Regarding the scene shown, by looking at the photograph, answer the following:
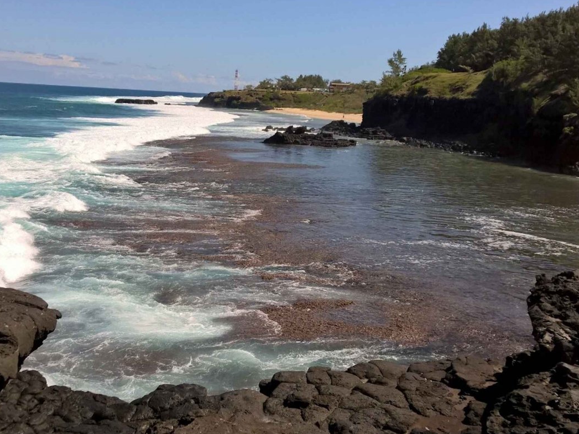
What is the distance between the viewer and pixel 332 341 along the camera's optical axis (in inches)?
509

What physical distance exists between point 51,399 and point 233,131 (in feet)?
204

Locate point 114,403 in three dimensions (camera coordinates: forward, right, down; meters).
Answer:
(9.39, -2.79, 2.98)

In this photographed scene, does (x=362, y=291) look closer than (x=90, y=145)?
Yes

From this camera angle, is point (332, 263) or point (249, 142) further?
point (249, 142)

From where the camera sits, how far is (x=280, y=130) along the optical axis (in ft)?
212

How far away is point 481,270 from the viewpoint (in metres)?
18.5

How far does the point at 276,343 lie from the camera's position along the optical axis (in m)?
12.6

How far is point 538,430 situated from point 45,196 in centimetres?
2214

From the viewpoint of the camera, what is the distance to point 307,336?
13083 millimetres

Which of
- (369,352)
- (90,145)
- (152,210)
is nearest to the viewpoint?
(369,352)

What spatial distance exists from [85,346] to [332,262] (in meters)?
8.61

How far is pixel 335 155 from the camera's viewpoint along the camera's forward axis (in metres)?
50.2

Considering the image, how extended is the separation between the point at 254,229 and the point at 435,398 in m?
12.3

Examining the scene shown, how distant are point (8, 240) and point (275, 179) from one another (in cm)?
1890

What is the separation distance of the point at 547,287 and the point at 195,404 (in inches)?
294

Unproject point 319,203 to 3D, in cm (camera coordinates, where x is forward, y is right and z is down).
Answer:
(2810, 138, -65)

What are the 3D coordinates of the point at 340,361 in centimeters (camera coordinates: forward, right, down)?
(1205, 100, 287)

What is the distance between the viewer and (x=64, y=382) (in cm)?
1034

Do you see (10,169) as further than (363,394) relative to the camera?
Yes

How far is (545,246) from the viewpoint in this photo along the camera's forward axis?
71.1 ft

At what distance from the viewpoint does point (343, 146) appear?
187ft

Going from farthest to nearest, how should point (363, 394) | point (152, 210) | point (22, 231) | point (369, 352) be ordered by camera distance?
point (152, 210) → point (22, 231) → point (369, 352) → point (363, 394)
